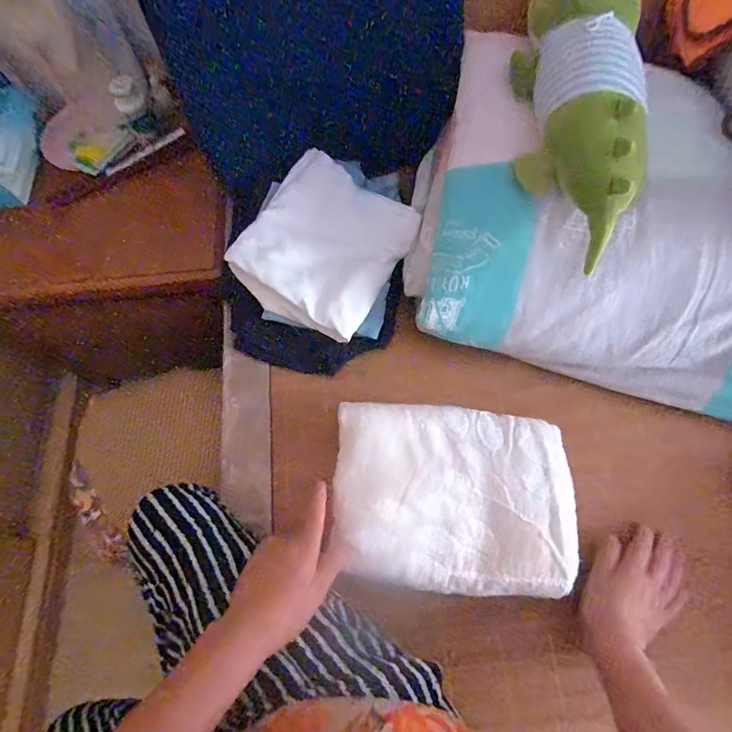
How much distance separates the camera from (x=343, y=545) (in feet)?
1.460

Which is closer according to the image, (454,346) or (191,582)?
(191,582)

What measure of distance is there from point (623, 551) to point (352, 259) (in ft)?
1.601

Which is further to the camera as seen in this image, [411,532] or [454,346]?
[454,346]

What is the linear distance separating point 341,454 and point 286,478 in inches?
4.25

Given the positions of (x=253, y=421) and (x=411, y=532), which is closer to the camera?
(x=411, y=532)

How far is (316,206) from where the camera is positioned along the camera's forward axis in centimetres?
60.5

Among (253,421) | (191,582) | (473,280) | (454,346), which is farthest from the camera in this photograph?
(454,346)

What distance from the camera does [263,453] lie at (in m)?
0.567

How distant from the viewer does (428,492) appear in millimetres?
476

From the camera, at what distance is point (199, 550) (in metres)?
0.442

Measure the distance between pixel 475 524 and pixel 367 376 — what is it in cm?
25.2

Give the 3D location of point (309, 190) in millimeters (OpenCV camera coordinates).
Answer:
(-81, -252, 612)

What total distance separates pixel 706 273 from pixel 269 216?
558 millimetres

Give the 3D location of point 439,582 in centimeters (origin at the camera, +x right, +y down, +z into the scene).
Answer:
(7.9, 23.2, 45.8)

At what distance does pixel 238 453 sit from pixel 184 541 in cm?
13.8

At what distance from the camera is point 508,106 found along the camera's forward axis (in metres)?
0.530

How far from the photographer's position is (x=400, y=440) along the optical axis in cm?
50.4

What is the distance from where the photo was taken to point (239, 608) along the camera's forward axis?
0.388 metres

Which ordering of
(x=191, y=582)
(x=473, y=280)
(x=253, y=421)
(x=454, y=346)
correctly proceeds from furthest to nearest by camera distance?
(x=454, y=346), (x=253, y=421), (x=473, y=280), (x=191, y=582)

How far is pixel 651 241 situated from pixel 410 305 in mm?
308

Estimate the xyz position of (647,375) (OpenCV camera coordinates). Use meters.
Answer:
(0.366, 0.012, 0.556)

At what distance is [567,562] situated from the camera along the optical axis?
445mm
